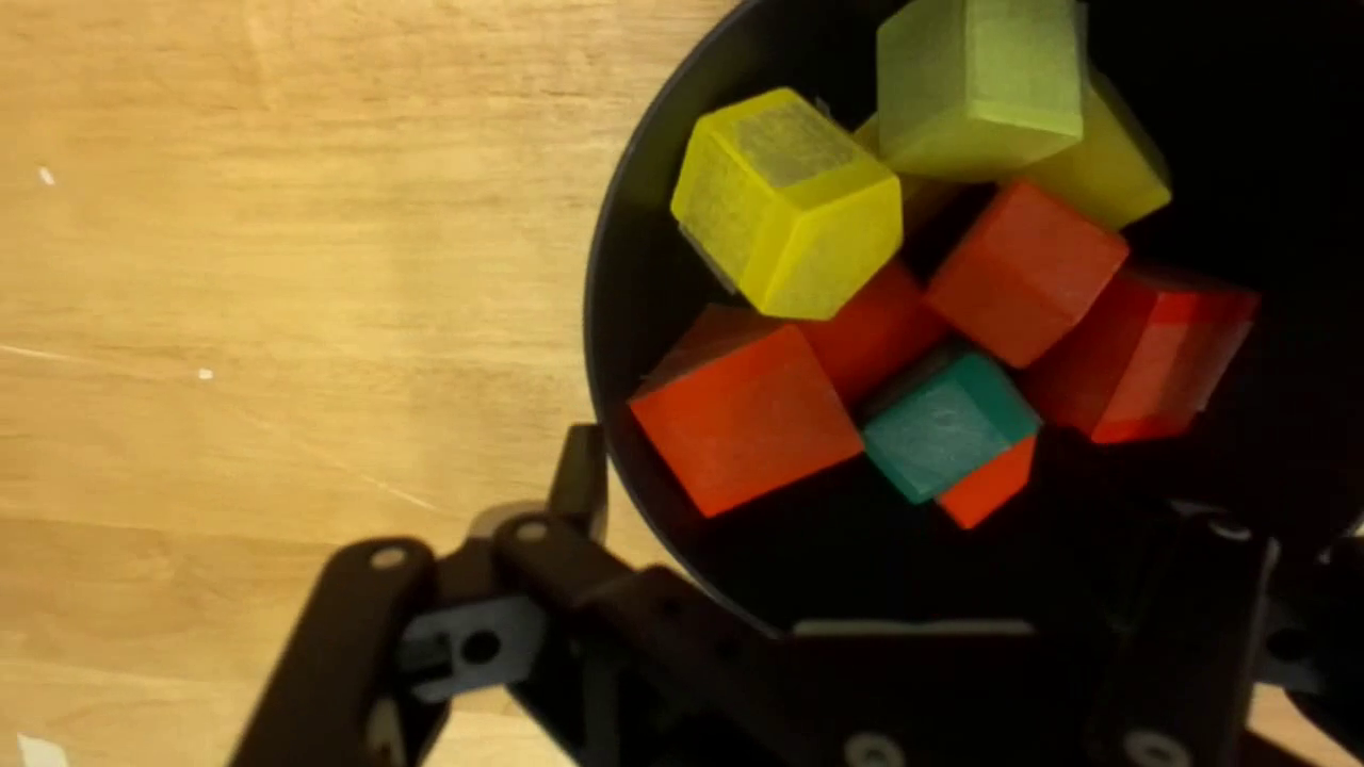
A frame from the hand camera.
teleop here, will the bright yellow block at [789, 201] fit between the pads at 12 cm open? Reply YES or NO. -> YES
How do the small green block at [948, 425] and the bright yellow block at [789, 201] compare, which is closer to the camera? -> bright yellow block
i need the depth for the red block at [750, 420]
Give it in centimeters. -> 18.8
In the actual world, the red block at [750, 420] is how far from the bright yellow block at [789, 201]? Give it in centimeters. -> 5.5
